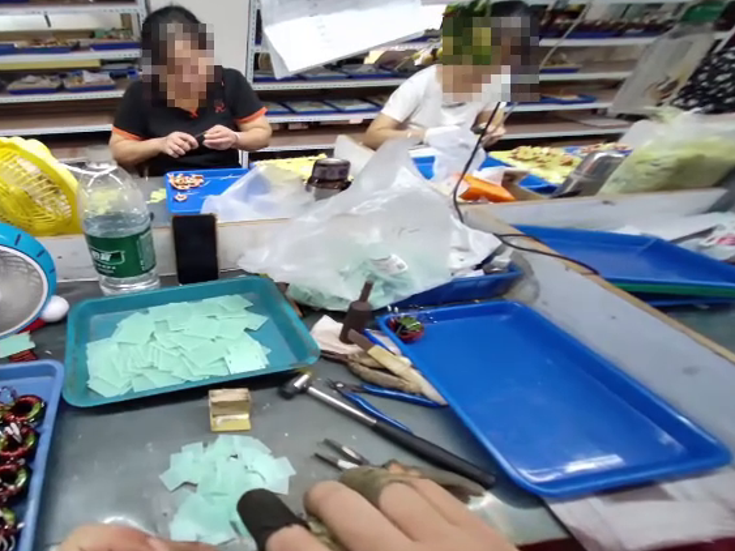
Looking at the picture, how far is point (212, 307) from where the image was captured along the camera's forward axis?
24.50 inches

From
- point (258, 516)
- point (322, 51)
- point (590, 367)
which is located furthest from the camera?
point (590, 367)

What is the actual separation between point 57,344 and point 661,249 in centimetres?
115.8

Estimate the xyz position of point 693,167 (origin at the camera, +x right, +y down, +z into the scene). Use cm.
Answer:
(57.9, -26.7, 109.9)

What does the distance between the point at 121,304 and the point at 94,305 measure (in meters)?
0.042

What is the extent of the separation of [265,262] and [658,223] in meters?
0.921

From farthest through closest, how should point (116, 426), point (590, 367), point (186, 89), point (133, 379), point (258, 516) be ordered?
point (186, 89) → point (590, 367) → point (133, 379) → point (116, 426) → point (258, 516)

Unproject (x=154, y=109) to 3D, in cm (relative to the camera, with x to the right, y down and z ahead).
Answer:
(-59.0, -64.8, 110.8)

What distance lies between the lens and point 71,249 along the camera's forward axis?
590mm

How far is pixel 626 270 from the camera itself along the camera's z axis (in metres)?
1.078

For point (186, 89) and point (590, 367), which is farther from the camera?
point (186, 89)

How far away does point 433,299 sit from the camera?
0.769 metres

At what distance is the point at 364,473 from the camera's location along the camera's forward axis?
211mm

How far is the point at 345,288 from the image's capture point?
656mm

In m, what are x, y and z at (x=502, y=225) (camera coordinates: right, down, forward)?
(0.212, -0.111, 0.856)

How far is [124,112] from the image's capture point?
112.6 cm

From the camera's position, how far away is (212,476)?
39.3cm

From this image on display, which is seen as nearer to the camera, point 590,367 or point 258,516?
point 258,516

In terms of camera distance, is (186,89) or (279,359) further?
(186,89)

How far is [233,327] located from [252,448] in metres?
0.224

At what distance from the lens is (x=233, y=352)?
543mm

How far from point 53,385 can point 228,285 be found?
0.335 metres

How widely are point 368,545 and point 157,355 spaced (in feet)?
1.414
